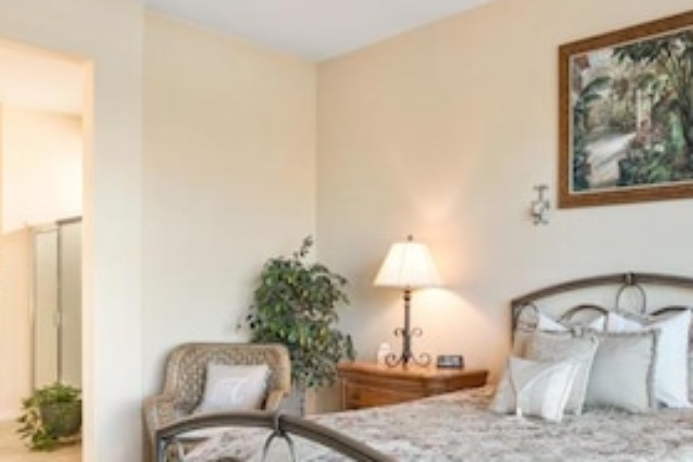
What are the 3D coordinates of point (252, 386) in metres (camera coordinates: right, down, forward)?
(-0.57, 1.01, 4.63)

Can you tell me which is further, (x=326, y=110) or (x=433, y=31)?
(x=326, y=110)

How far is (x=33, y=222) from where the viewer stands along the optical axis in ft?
25.7

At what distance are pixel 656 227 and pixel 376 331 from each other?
95.2 inches

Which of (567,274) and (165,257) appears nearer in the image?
(567,274)

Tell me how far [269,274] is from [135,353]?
1087 mm

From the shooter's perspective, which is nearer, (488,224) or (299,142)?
(488,224)

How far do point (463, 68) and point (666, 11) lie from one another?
1.48 metres

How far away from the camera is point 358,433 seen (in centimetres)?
266

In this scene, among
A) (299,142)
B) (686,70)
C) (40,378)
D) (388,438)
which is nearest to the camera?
(388,438)

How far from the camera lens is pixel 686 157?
3.42 metres

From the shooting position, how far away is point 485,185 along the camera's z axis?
4.55 metres

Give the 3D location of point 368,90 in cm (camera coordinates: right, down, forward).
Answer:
(22, -105, 556)

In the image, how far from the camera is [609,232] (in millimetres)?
3763

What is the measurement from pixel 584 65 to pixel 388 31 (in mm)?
1761

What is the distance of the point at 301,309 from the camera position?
17.5ft

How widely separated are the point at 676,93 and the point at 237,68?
333 centimetres

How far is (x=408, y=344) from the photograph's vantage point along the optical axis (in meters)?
4.79

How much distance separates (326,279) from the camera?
17.7 feet

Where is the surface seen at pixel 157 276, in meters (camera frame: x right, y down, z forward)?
(-1.25, 0.34, 5.18)

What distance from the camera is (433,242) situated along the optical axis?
4905 millimetres

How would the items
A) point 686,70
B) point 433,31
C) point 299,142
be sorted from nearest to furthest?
point 686,70 → point 433,31 → point 299,142

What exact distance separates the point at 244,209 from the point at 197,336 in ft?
3.33
